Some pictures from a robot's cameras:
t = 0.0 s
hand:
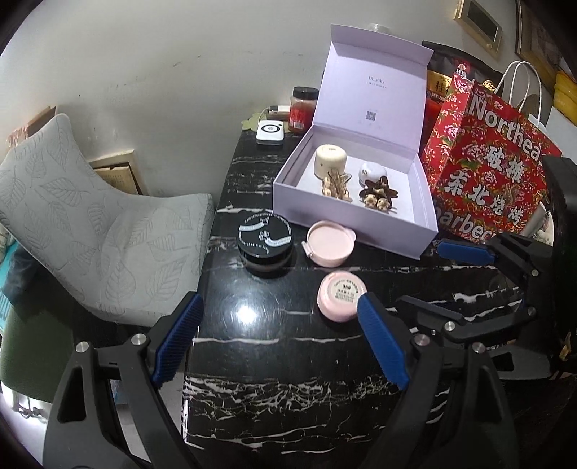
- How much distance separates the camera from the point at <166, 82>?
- 479 millimeters
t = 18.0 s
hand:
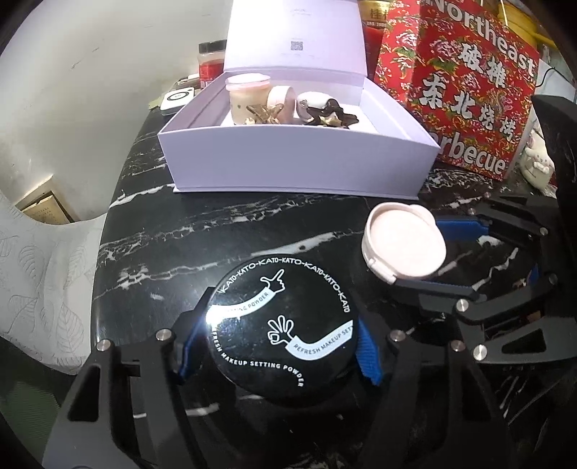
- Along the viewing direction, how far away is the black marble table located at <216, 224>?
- 158 millimeters
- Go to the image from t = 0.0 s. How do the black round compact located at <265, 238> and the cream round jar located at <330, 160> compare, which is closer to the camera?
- the black round compact
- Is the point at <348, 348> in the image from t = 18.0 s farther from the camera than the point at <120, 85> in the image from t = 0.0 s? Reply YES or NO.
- NO
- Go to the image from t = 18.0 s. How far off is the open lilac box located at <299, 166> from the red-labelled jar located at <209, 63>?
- 317 millimeters
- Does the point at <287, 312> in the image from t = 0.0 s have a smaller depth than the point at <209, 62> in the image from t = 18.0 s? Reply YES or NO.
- YES
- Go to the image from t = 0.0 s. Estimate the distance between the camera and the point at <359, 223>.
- 266 millimeters
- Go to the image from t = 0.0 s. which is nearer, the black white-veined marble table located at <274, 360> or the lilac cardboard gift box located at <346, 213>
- the black white-veined marble table
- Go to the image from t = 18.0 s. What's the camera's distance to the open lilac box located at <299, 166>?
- 159 millimeters
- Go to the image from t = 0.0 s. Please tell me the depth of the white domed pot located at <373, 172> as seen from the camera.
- 332 millimeters
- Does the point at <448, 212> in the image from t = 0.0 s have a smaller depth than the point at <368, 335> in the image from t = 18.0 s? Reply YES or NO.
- NO
